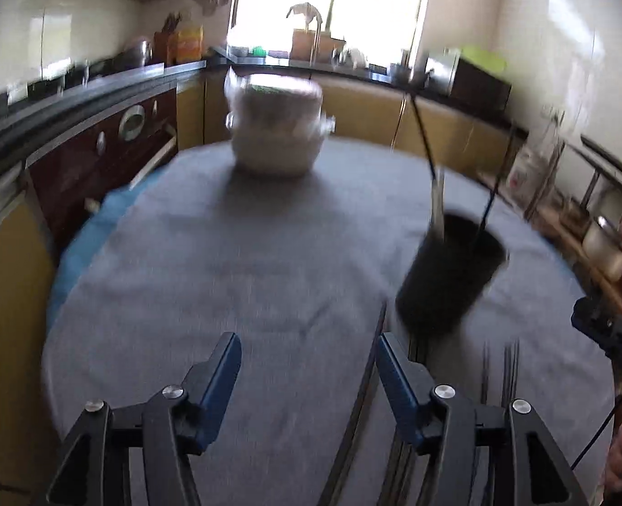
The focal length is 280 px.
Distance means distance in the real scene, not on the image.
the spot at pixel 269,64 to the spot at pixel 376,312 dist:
106.3 cm
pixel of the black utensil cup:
449,273
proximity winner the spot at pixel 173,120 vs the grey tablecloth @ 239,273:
the grey tablecloth @ 239,273
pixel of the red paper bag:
no red paper bag in view
